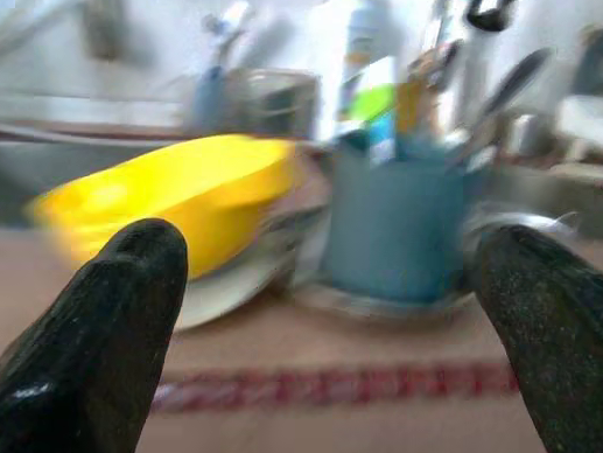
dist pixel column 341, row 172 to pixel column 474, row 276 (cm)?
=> 15.0 cm.
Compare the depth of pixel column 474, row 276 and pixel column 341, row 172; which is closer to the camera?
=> Pixel column 474, row 276.
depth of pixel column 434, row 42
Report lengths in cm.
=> 70.0 cm.
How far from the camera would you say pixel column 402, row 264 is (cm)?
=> 24.2 cm.
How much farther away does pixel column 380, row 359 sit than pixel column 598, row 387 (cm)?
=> 17.1 cm.
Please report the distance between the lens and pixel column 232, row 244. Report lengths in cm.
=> 23.2 cm.
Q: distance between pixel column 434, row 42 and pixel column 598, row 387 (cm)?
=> 72.0 cm.
